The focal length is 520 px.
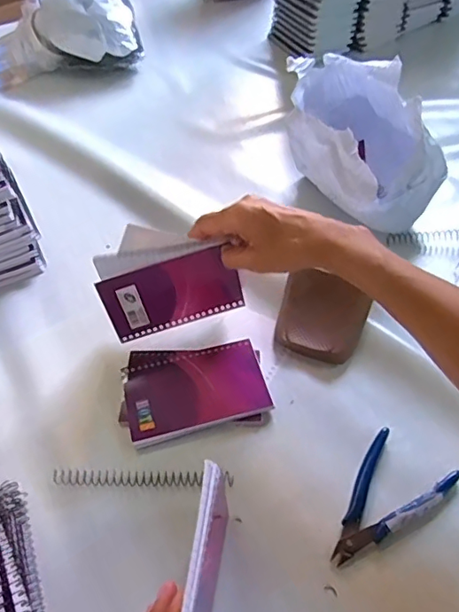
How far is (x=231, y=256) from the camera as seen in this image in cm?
44.4

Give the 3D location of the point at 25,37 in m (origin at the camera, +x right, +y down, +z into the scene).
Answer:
(-0.347, -0.454, 0.884)

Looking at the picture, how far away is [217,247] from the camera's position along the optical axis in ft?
1.554

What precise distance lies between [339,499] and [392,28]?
0.887 meters

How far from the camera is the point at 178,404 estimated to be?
47.3cm

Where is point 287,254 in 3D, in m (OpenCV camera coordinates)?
(0.046, -0.041, 0.411)

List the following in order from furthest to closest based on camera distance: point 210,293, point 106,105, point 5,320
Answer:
point 106,105 → point 5,320 → point 210,293

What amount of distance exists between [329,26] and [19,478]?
2.753ft

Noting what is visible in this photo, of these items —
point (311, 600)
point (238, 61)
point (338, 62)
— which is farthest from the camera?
point (238, 61)

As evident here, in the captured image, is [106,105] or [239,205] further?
[106,105]

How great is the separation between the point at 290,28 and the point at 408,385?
0.739m

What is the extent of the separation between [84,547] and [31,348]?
217 millimetres

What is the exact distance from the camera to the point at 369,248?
0.393 meters

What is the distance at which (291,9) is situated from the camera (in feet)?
3.016

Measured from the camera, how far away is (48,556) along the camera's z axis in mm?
394

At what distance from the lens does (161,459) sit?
44.3 cm

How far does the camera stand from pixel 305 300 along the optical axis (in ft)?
1.686

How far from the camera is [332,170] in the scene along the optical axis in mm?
566

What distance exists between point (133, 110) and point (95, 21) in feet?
0.555

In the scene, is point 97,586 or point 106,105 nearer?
point 97,586

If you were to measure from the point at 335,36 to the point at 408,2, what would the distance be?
17.5 centimetres

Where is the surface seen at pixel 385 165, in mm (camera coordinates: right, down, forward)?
(197, -178, 660)

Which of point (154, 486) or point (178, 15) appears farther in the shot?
point (178, 15)
